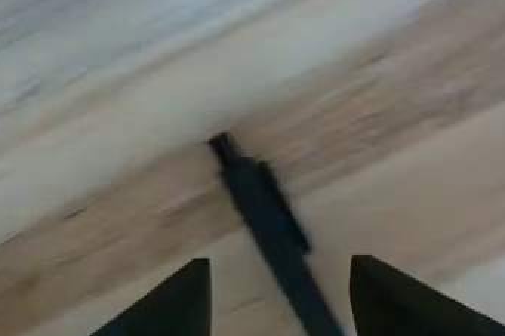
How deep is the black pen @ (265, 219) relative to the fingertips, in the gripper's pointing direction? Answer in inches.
approx. 1.2 inches
